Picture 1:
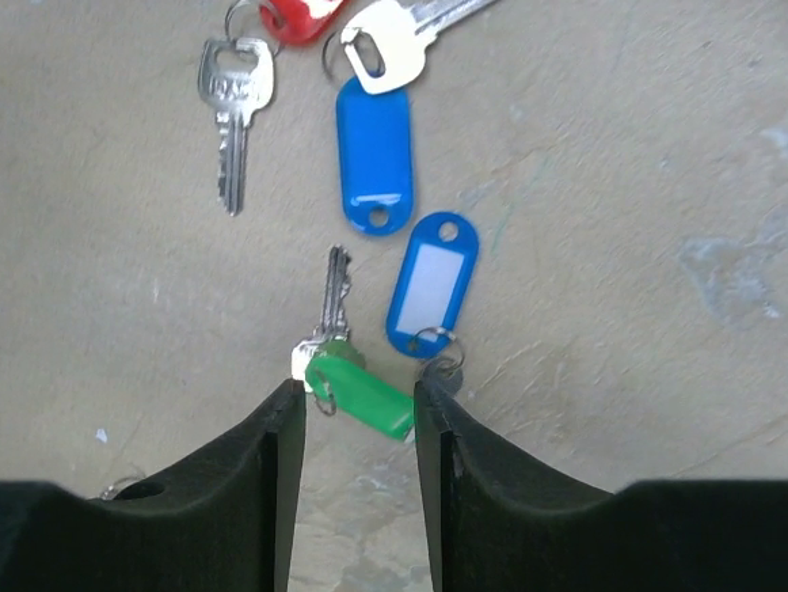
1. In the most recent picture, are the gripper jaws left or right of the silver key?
Right
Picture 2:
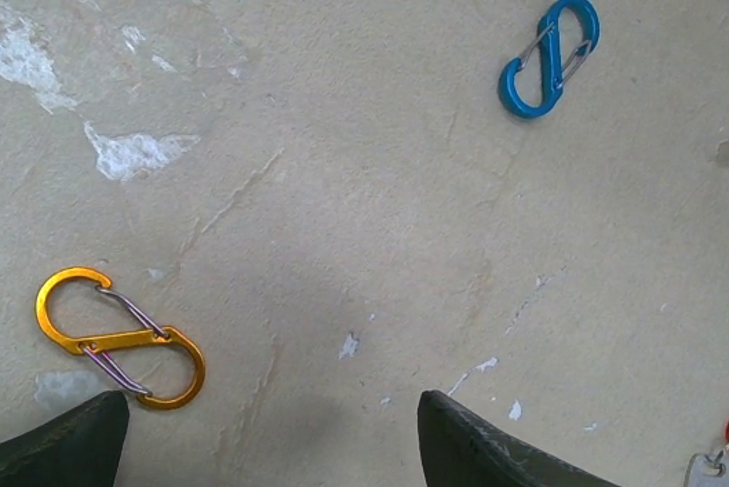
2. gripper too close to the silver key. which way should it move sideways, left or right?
Left
